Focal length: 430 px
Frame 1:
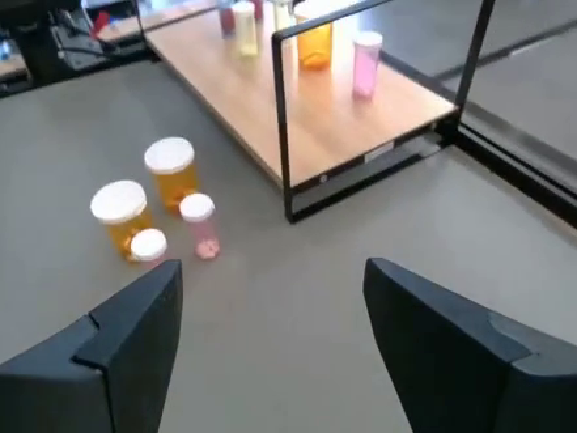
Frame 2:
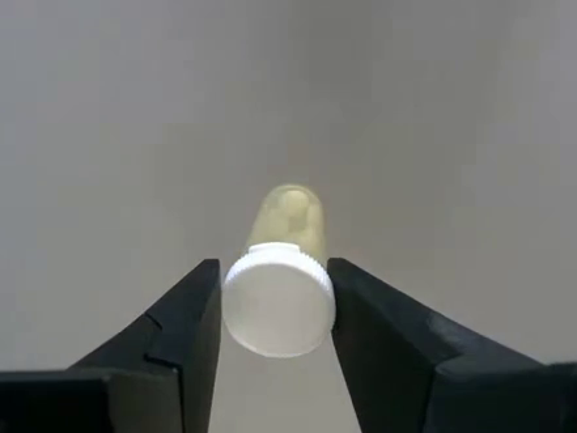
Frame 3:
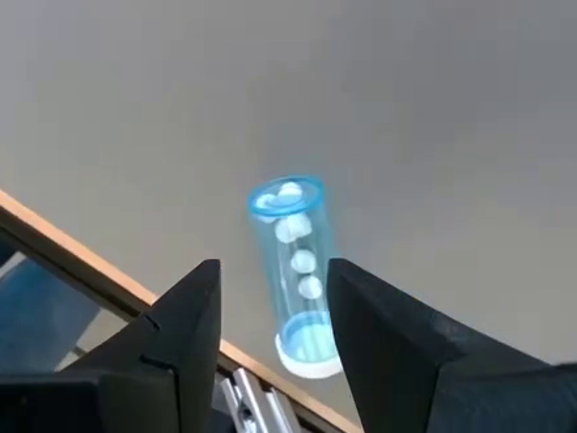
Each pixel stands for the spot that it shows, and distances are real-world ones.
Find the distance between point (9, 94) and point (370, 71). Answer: 11.3 centimetres.
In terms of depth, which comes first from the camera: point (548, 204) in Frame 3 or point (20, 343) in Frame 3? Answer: Point (548, 204) in Frame 3.
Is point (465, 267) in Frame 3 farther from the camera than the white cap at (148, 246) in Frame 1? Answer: No.
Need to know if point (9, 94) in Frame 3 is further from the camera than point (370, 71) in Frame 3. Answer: Yes.
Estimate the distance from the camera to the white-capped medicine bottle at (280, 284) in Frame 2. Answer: 9.4 centimetres.
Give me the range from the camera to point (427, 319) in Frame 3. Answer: 7.6 centimetres.
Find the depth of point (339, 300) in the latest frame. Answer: 9.8 centimetres.
